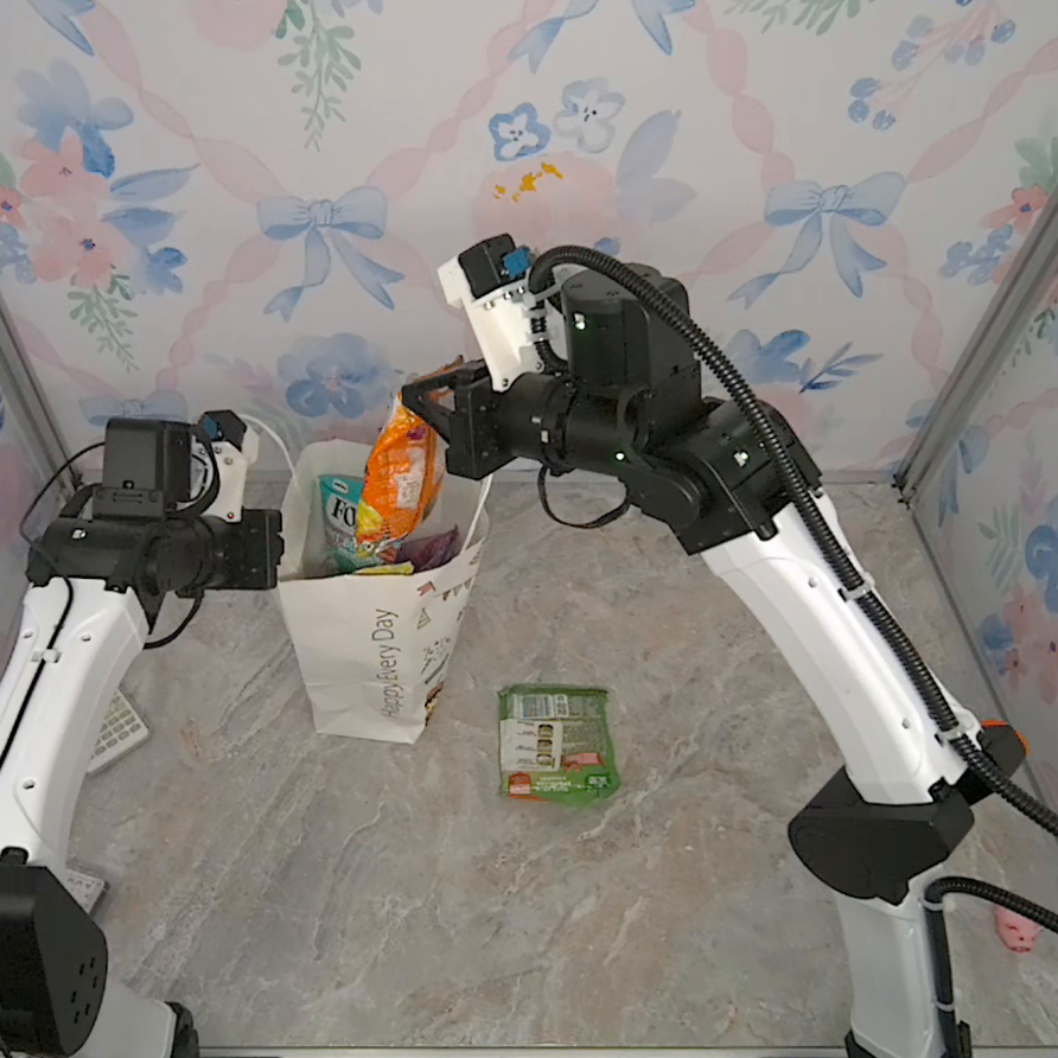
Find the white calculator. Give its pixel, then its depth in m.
(122, 730), 0.971 m
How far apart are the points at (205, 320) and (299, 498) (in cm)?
34.3
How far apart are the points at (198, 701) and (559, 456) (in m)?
0.605
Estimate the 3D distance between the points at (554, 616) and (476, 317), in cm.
57.2
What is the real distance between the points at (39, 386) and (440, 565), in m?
0.669
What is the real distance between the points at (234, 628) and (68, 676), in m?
0.574
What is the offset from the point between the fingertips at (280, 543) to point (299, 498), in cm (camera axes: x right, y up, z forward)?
1.0, 4.6, 5.1
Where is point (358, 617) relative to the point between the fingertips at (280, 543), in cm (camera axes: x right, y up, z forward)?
7.4, -6.8, -1.2
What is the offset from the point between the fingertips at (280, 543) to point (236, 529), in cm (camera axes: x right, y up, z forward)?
-1.7, 0.9, -10.4
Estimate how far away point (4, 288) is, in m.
1.041
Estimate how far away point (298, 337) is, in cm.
108.9
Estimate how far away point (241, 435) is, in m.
0.744
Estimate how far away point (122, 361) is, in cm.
112.5
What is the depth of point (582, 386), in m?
0.521
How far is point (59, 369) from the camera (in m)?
1.131
